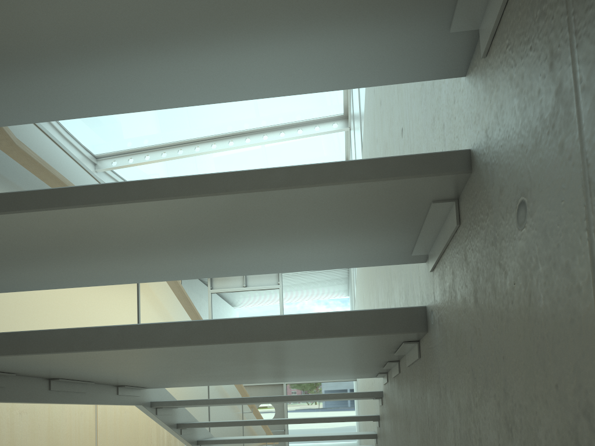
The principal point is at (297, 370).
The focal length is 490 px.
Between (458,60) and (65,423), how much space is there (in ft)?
26.8

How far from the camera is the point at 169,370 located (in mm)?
2022

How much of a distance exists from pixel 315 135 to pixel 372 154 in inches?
240

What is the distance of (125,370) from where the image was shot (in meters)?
1.92

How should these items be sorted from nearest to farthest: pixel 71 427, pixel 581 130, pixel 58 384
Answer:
pixel 581 130, pixel 58 384, pixel 71 427

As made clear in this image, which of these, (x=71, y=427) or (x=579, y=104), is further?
(x=71, y=427)

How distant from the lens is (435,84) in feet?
3.36

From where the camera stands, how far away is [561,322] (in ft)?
1.59

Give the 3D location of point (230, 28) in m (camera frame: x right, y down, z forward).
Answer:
(-0.09, -0.46, 0.67)

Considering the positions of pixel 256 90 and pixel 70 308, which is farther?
pixel 70 308

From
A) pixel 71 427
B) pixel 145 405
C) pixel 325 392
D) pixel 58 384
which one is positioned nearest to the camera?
pixel 58 384

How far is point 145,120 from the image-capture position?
7794mm

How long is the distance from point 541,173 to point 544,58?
109mm

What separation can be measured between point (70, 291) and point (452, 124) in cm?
206

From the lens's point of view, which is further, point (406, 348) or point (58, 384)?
point (58, 384)

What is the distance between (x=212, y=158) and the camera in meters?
9.20

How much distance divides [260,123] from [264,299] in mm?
5675

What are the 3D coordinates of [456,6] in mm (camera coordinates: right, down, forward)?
(208, -476, 646)

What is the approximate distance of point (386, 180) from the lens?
2.60ft

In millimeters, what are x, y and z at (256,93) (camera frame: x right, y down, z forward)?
(-67, -453, 808)

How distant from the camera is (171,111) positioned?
7.65m

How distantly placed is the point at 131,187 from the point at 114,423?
9.26m

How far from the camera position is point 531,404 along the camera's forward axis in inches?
22.5
